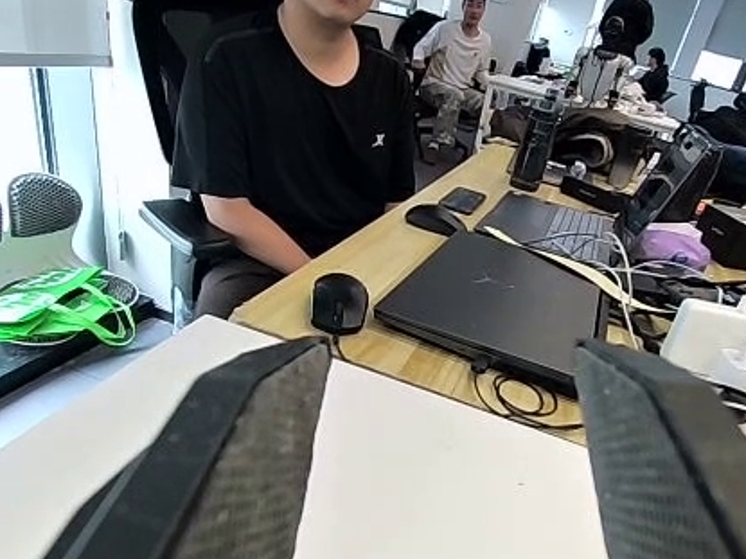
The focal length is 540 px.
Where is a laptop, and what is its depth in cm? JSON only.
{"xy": [502, 308], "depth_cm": 66.1}
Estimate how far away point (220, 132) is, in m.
0.928
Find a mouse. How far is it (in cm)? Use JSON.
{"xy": [338, 304], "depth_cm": 56.2}
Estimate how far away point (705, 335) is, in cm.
58.4
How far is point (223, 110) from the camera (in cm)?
92.0
